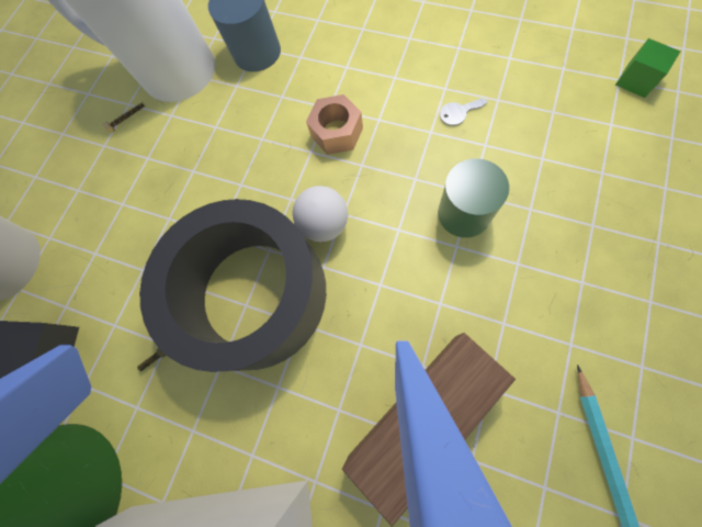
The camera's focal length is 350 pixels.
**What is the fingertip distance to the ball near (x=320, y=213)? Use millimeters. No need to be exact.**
151

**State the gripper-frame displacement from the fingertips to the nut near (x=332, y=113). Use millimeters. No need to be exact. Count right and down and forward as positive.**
(7, -69, 236)

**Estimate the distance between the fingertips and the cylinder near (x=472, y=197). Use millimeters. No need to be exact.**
179

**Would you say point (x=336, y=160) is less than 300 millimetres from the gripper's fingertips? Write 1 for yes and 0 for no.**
1

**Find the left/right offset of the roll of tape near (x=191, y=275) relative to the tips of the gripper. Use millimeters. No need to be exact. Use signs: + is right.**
-87

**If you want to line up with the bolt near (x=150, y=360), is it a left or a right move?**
left

